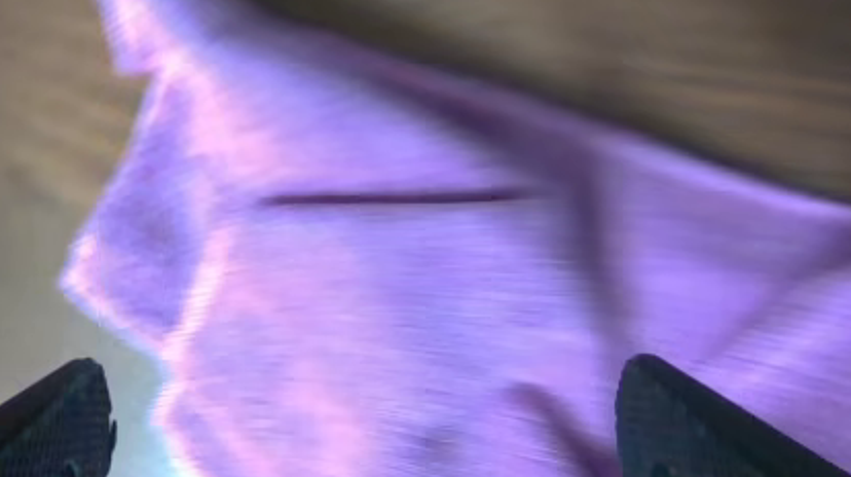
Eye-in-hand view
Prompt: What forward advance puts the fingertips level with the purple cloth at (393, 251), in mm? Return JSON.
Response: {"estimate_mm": 100}

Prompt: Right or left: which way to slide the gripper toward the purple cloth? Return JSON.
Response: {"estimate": "right"}

